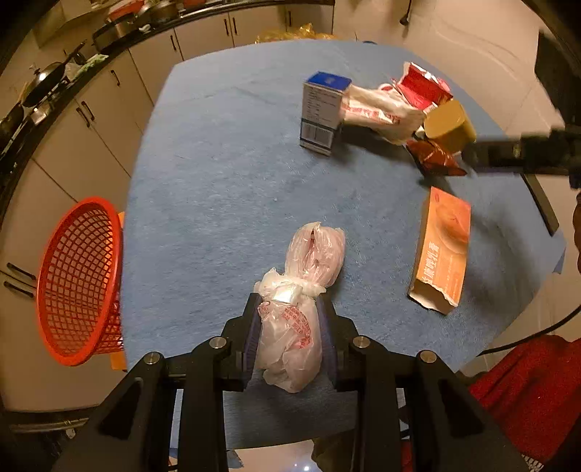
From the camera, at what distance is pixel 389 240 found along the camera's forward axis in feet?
0.567

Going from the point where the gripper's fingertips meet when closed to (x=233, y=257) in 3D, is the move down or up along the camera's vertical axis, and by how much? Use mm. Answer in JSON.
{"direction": "up", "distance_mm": 22}

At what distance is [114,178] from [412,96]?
1.262 m

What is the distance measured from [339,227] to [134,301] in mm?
186

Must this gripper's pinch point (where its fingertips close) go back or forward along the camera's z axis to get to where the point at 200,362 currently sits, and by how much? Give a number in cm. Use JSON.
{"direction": "back", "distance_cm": 6.7}

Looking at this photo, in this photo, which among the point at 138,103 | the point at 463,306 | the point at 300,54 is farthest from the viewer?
the point at 138,103

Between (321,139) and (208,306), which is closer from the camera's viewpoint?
(208,306)

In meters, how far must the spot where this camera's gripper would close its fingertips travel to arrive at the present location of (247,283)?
0.043

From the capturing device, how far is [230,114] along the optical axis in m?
0.247

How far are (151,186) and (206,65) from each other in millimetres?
347

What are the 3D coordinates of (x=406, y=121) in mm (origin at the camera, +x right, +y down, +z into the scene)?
(113, -116, 172)

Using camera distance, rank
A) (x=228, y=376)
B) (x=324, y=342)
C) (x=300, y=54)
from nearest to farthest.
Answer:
1. (x=228, y=376)
2. (x=324, y=342)
3. (x=300, y=54)

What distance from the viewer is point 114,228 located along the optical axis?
0.171m

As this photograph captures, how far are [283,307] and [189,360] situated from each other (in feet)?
0.164

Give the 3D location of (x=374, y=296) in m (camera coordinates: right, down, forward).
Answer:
(0.064, 0.041, 0.154)

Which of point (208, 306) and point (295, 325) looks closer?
point (295, 325)

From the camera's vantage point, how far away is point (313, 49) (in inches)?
14.22

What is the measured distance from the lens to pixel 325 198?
0.625 ft

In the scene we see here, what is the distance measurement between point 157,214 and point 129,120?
138.5 centimetres

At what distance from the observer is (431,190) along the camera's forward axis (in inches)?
6.57

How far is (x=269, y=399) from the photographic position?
125mm

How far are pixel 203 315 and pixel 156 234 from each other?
8.9 centimetres

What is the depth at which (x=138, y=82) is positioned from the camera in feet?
3.266

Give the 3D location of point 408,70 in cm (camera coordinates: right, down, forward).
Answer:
(17.5, -25.2, 22.0)

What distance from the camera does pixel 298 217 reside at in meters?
0.183

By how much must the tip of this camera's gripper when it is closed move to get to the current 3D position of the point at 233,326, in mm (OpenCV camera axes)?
(-23, 1, -44)
